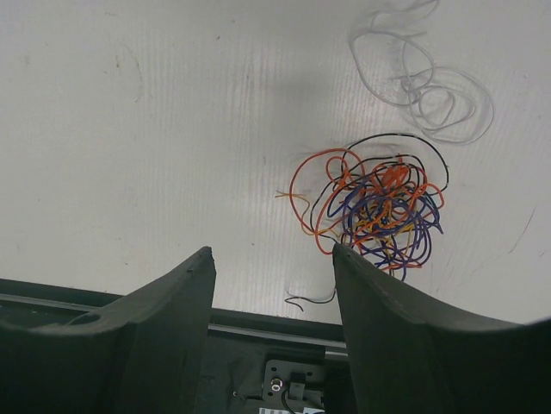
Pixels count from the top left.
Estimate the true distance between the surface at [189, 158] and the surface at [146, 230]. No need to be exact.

It's about 9 centimeters.

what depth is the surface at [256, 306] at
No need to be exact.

Looks like 36 centimeters.

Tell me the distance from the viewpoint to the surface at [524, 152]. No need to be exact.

The camera is 27 centimeters from the surface at [524, 152].

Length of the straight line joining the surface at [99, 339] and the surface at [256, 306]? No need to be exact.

About 31 centimeters apart.

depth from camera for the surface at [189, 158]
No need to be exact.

30 centimeters or so.

